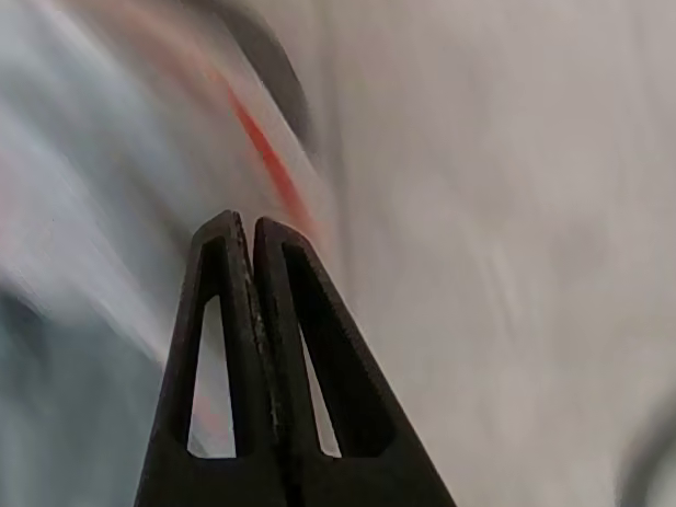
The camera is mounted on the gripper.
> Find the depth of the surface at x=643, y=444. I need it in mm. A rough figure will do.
roughly 461 mm
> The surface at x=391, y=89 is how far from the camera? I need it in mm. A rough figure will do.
roughly 379 mm
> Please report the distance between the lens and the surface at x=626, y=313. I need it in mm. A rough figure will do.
roughly 426 mm
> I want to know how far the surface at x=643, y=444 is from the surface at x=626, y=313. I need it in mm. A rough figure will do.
roughly 92 mm
